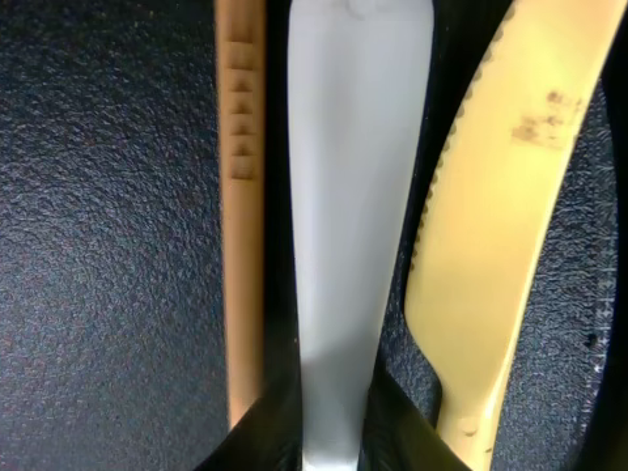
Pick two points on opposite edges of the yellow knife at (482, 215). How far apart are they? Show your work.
Real size: about 2.2 cm
Opposite edges: (426, 199), (544, 234)
Size in pixels = sqrt((544 - 426)^2 + (234 - 199)^2) = 123 px
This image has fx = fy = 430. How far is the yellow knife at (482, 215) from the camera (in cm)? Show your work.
Distance = focal length * real size / size in pixels = 430 * 2.2 / 123 = 7.7 cm
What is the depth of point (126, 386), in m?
0.110
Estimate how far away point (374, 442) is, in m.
0.075
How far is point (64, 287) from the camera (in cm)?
10.1
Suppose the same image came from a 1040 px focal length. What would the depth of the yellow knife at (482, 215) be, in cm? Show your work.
Distance = focal length * real size / size in pixels = 1040 * 2.2 / 123 = 18.6 cm
